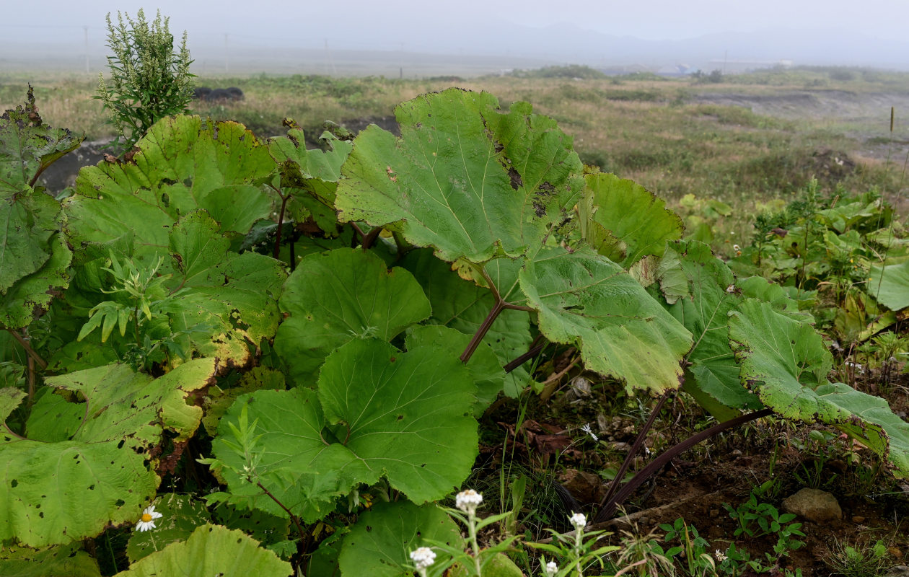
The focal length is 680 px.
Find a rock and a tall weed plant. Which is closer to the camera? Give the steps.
Rock: at (813, 505), depth ≈ 143.2 cm
Tall weed plant: at (143, 76), depth ≈ 166.5 cm
Compare the depths: 143.2 < 166.5
Closer to the camera: rock
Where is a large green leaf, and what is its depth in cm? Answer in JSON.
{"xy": [358, 429], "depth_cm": 123.6}
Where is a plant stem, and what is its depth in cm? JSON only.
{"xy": [671, 456], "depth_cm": 134.1}
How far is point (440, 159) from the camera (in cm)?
139.7
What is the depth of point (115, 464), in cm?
104.7
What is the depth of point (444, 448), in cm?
118.0
